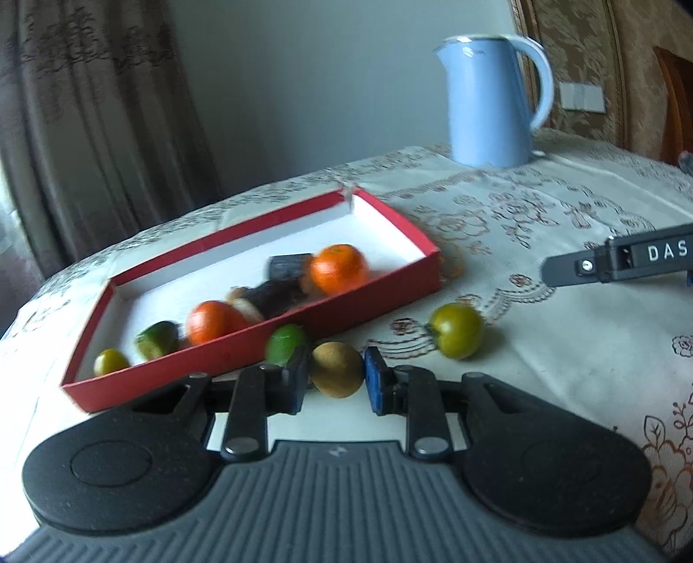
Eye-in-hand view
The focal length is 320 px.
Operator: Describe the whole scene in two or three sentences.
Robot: A black two-fingered gripper holds a small round brownish-orange object above a table with a pale floral covering. Beyond it is a red-rimmed tray with a white interior, holding orange and green fruit-like items and some dark objects, with a round green fruit lying outside it. A light blue jug-shaped vessel stands further back, near a grey wall and a dark curtain.
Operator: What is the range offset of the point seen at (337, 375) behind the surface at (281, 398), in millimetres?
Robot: ~37 mm
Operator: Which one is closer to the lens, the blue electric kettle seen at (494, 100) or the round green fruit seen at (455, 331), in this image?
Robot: the round green fruit
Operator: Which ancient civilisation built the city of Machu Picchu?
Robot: The Inca
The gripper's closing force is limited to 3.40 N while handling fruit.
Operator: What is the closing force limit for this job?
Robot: The closing force limit is 3.40 N.
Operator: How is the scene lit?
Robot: Soft light, brighter at the left
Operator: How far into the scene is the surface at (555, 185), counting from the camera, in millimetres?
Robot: ~363 mm
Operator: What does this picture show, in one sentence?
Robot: A black gripper holds a small round object in front of a red and white tray of fruit-like items on a floral-patterned table.
